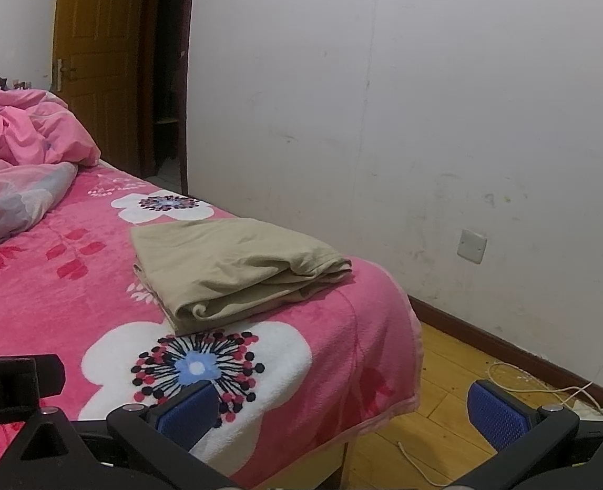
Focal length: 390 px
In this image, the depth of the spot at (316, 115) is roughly 55 inches.
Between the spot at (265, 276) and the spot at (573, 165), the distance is 35 inches.
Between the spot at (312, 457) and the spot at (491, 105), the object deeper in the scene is the spot at (491, 105).
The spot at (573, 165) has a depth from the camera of 32 inches.
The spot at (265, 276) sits 16 inches from the camera.
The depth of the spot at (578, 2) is 26 inches.
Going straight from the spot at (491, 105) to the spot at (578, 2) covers 16 inches.
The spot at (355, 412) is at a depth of 17 inches.
